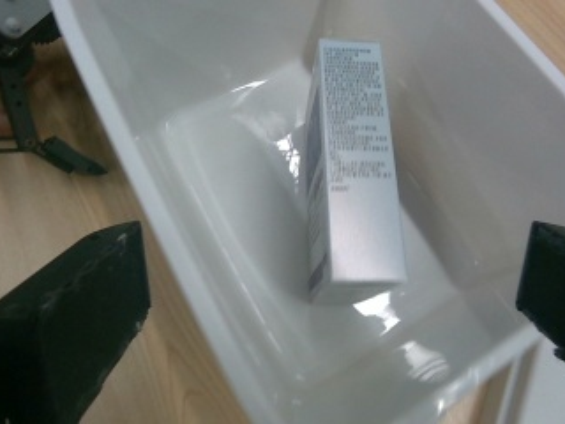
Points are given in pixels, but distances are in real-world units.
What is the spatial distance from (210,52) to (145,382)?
223 millimetres

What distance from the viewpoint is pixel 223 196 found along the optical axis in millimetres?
283

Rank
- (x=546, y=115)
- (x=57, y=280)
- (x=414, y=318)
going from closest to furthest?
(x=57, y=280) < (x=546, y=115) < (x=414, y=318)

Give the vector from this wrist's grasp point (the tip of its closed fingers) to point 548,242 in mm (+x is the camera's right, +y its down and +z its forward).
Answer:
(40, 0, -37)

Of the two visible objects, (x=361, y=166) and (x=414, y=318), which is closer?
(x=361, y=166)

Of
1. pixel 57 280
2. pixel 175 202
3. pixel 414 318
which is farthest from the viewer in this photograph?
pixel 175 202

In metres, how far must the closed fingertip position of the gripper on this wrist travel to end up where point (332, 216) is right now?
0.069

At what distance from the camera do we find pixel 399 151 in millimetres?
287

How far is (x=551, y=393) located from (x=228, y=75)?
12.10 inches

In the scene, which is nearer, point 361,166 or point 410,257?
point 361,166

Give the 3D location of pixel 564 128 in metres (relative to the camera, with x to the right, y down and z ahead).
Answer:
(0.140, -0.042, 0.183)

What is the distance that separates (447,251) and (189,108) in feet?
0.724

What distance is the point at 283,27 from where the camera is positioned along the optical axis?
283mm

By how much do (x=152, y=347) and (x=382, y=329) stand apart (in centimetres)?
14.9

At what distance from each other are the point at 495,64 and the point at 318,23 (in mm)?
138

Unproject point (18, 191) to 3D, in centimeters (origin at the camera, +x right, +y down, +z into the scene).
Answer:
(-19.0, -1.5, 28.3)

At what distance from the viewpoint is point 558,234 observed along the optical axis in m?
0.073

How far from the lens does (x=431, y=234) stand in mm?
271

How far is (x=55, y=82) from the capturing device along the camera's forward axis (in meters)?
0.313

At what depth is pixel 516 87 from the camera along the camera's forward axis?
0.197 meters

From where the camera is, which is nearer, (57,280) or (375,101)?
(57,280)

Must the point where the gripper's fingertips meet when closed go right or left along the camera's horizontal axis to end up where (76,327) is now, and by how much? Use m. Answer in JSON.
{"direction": "left", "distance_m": 0.047}

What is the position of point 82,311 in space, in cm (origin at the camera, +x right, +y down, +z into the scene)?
(-3.3, 1.7, 6.5)

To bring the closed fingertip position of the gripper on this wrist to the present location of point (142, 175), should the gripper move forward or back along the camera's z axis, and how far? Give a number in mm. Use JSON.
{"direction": "forward", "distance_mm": 34}

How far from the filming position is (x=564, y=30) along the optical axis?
327 millimetres

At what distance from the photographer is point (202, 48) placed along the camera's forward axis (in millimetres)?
266

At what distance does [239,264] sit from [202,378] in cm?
7.6
